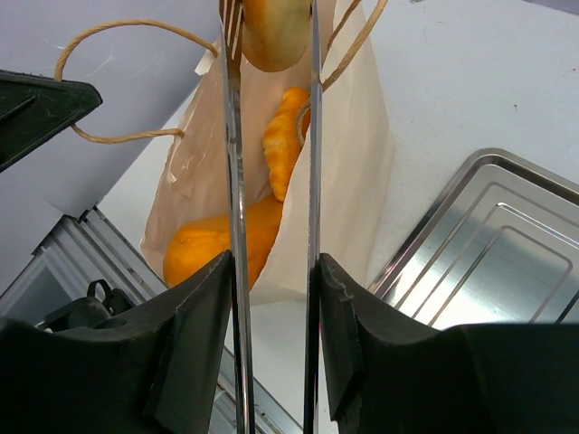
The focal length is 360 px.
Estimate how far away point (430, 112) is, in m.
0.534
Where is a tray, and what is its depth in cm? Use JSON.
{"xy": [491, 255], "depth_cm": 45.2}
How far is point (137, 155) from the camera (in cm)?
73.5
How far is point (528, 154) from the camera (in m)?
0.474
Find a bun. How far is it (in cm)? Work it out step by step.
Location: (276, 24)
Edges: (242, 36), (309, 36)
Apparent size = 309 - 242 = 67 px
Physical size ~ 3.0 cm
Depth = focal length * physical size / apparent size = 360 * 3.0 / 67 = 16.1 cm
